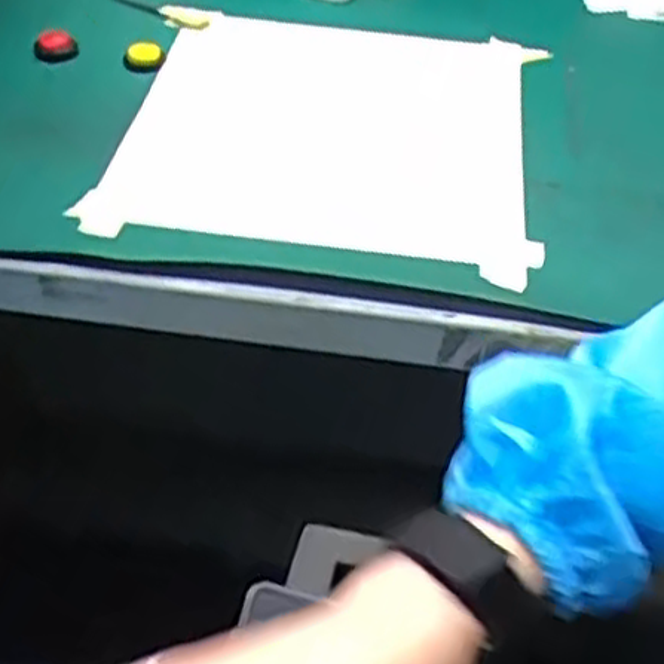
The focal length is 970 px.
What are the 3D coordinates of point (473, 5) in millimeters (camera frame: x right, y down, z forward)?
(150, -347, 1020)

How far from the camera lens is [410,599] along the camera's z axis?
0.327 meters

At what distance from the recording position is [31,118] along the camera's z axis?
0.692m

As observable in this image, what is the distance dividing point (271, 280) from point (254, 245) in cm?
3.3

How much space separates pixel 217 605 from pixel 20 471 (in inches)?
12.43

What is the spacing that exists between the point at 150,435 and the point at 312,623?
3.360ft

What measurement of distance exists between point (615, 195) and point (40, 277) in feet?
1.199

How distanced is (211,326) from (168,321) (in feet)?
0.085

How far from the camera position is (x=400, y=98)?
2.937ft

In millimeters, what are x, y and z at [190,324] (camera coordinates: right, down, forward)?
(-83, -4, 571)

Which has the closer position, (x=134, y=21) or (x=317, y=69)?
(x=134, y=21)

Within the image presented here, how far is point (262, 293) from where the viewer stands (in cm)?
55.2

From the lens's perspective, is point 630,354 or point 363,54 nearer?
point 630,354

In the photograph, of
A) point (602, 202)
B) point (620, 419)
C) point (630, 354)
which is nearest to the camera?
point (620, 419)

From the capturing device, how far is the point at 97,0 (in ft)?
2.746

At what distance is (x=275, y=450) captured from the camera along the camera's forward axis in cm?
133.5

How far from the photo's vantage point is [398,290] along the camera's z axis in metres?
0.543

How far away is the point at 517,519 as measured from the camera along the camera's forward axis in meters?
0.334

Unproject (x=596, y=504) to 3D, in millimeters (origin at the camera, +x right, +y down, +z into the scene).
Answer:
(86, 56, 317)

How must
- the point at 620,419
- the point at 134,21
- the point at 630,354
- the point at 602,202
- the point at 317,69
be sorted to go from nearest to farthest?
1. the point at 620,419
2. the point at 630,354
3. the point at 602,202
4. the point at 134,21
5. the point at 317,69

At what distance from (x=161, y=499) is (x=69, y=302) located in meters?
0.783

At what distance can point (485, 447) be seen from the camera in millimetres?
348

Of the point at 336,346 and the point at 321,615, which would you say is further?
the point at 336,346
